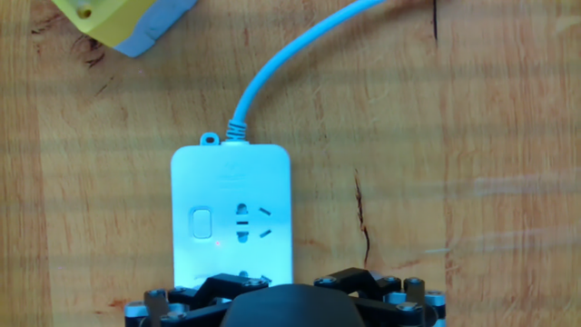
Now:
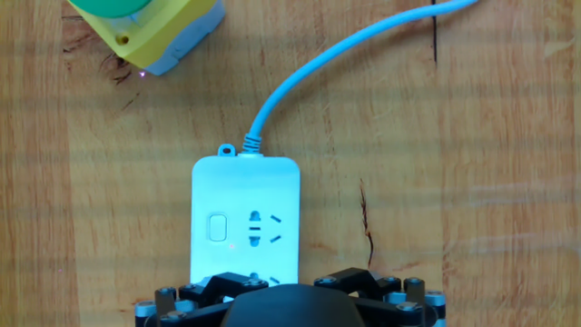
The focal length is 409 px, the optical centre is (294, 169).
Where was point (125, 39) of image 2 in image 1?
[88, 12]
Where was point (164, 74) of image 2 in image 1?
[140, 56]
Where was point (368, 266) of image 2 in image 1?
[364, 264]
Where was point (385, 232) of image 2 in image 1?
[382, 227]
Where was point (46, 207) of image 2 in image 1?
[16, 201]
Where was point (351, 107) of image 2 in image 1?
[344, 90]
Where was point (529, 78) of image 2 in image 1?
[540, 56]
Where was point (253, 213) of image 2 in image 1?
[240, 205]
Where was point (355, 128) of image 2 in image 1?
[348, 113]
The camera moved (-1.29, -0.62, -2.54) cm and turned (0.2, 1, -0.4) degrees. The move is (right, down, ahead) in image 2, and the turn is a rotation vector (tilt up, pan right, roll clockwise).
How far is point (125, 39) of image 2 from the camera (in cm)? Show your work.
In image 1: (88, 12)
Lens distortion: small
With the camera's turn undone = (88, 12) rotated by (-0.2, -1, 0.4) degrees = (80, 11)
Shift in x = 80 - 125 = -45 px
Pixels from centre = 80 - 294 = -214 px
Depth = (focal length * move right - pixels from centre * move ahead) / shift = (409 * (-1.29) - (-214) * (-2.54)) / (-45) = (-527.61 - 543.56) / (-45) = -1071.17 / (-45) = 23.8 cm
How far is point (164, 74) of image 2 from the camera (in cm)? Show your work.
In image 1: (140, 56)
Lens distortion: small
With the camera's turn undone = (140, 56) rotated by (-0.2, -1, 0.4) degrees = (133, 56)
Shift in x = 133 - 164 = -31 px
Pixels from centre = 133 - 294 = -161 px
Depth = (focal length * move right - pixels from centre * move ahead) / shift = (409 * (-1.29) - (-161) * (-2.54)) / (-31) = (-527.61 - 408.94) / (-31) = -936.55 / (-31) = 30.2 cm
